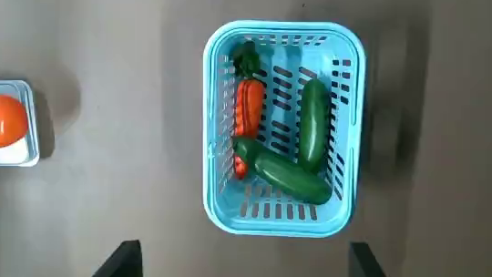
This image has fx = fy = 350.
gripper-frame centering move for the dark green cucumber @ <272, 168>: Right 0.016 m; down 0.057 m.
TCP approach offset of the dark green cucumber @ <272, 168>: 0.366 m.
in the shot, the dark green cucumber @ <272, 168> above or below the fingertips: Above.
